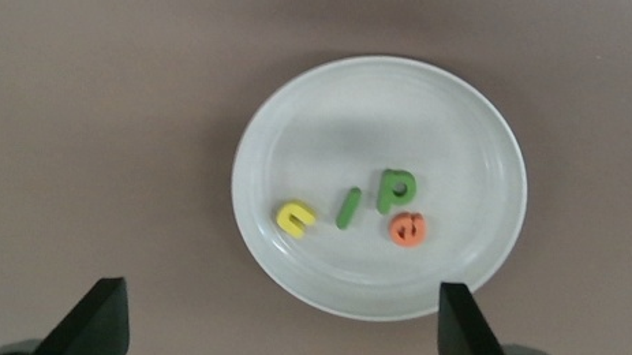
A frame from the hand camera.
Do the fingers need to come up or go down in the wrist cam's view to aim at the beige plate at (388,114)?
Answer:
Should be up.
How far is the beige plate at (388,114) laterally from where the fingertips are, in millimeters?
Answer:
Just about 58 millimeters to the right.
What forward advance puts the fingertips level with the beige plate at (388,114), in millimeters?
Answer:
About 204 millimeters along the axis.
